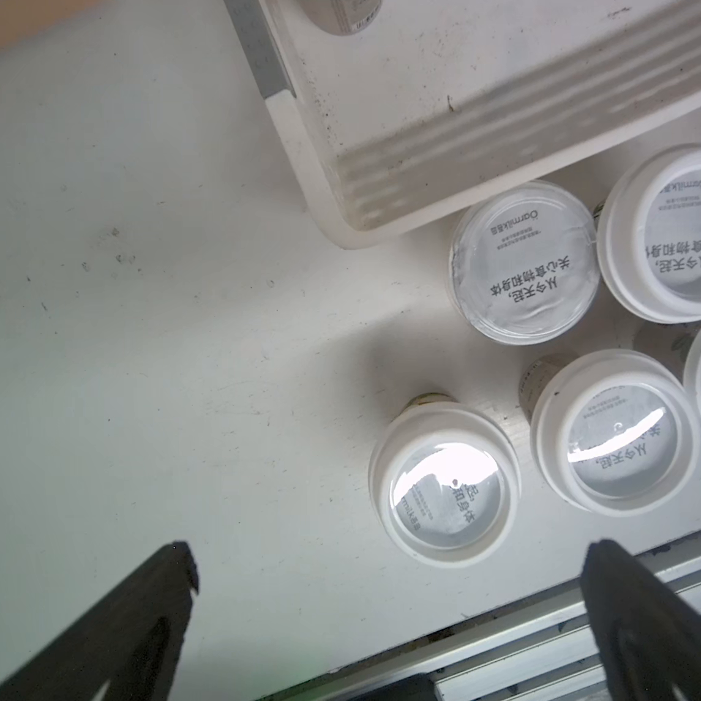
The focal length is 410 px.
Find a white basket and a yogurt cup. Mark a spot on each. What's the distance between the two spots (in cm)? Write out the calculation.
White basket: at (510, 69), depth: about 23.2 cm
Yogurt cup: at (444, 469), depth: about 18.3 cm
Offset in the image plane: about 20.1 cm
Depth offset = 23.2 - 18.3 = 4.9 cm
Straight-line distance = sqrt(offset in the image plane^2 + depth offset^2) = sqrt(20.1^2 + 4.9^2) = 20.7 cm
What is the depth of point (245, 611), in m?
0.277
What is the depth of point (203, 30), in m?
0.232
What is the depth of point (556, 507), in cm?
26.6
